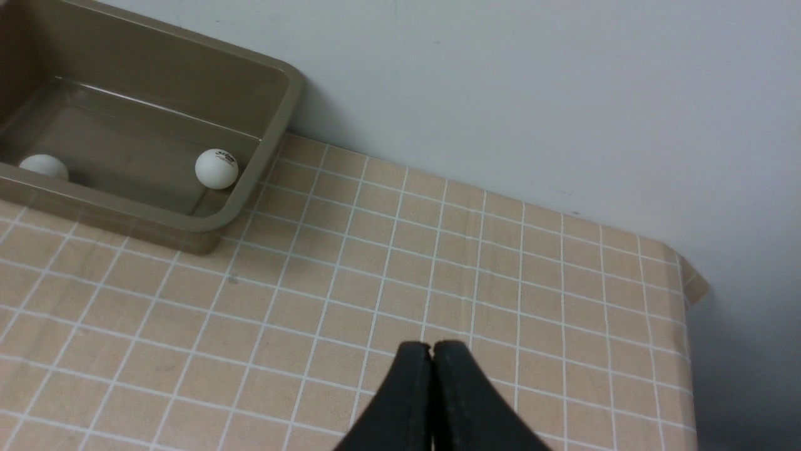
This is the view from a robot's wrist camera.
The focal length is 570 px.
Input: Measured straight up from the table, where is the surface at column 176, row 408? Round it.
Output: Measured up from the table, the surface at column 176, row 408 is at 0 cm.
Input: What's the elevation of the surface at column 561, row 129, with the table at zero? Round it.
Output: Measured up from the table, the surface at column 561, row 129 is at 11 cm.
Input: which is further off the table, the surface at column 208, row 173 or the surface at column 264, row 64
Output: The one that's higher is the surface at column 264, row 64.
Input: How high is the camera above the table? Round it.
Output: The camera is 47 cm above the table.
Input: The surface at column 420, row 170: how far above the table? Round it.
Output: Measured up from the table, the surface at column 420, row 170 is at 0 cm.
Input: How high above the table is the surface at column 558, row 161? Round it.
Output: Relative to the table, the height of the surface at column 558, row 161 is 7 cm.
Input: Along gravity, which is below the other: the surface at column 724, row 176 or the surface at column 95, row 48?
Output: Of the surface at column 724, row 176 and the surface at column 95, row 48, the surface at column 95, row 48 is lower.
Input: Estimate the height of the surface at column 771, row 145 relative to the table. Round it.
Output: The surface at column 771, row 145 is 17 cm above the table.
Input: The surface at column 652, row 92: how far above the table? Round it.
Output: Relative to the table, the height of the surface at column 652, row 92 is 19 cm.
